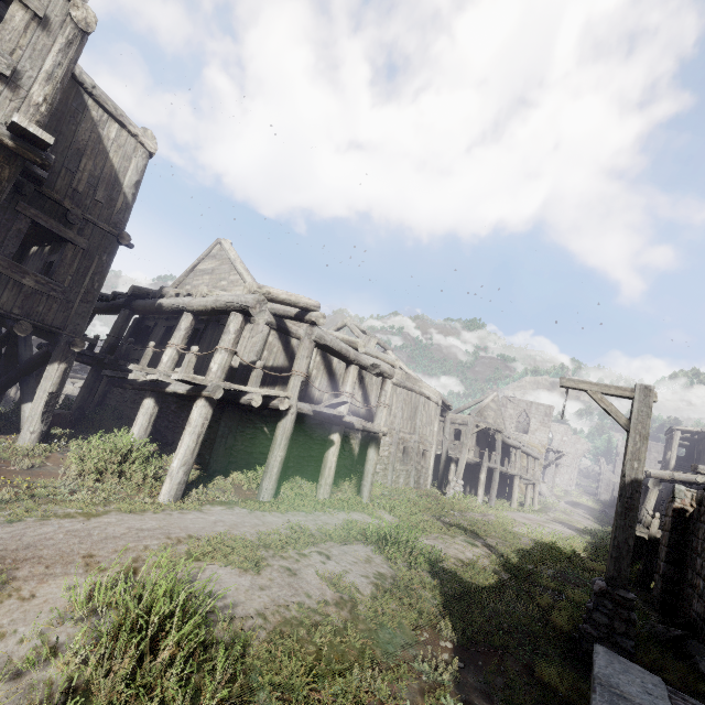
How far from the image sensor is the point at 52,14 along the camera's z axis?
5.90m

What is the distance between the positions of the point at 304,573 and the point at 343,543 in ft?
6.65

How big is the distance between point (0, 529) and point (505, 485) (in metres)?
35.6

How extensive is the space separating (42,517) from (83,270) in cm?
589

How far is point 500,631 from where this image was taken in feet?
19.2

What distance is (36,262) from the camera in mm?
12508

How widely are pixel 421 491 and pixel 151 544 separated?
15.4m

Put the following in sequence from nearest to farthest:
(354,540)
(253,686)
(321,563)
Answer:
1. (253,686)
2. (321,563)
3. (354,540)

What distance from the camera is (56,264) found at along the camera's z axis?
8.09 metres

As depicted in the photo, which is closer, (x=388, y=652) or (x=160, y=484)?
(x=388, y=652)

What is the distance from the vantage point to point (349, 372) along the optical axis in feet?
38.5

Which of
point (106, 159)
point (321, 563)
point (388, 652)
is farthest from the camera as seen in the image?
point (106, 159)

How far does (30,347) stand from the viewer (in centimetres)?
1055

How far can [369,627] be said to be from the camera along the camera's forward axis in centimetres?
471

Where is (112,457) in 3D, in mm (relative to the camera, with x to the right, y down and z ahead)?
(-5119, 2248, 7531)

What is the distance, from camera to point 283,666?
11.6 ft

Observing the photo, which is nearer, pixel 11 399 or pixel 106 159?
pixel 106 159

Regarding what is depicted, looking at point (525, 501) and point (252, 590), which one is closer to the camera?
point (252, 590)

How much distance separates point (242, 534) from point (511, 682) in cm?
443

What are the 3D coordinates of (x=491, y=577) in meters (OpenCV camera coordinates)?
(3.03, 4.90, 7.67)

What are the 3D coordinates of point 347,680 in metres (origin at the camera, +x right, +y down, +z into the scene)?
(-0.05, 3.42, 3.68)

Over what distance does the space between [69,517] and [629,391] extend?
9.67 meters

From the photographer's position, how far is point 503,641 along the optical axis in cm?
544
